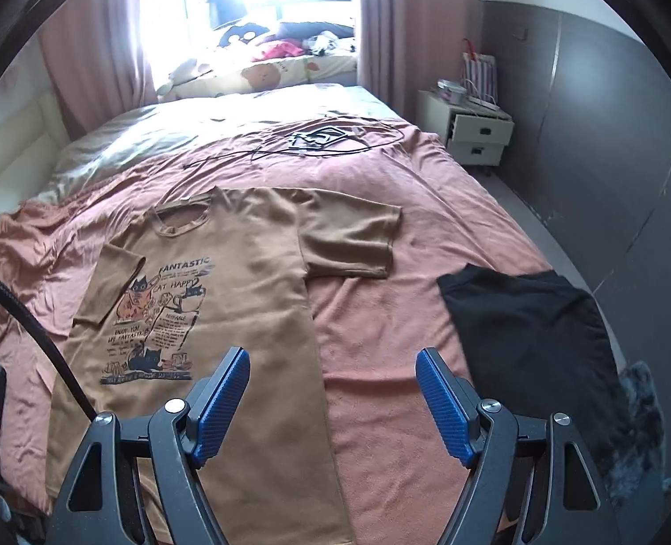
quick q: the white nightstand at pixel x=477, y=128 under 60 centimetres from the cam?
no
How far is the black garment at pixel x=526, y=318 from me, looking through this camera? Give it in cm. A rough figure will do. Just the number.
36
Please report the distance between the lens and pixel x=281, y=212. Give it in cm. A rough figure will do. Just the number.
55
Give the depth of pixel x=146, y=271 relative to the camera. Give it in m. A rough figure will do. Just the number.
0.49
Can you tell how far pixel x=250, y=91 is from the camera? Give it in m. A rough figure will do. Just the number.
1.33
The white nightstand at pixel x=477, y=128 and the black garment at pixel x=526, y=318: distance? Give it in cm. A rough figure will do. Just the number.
132
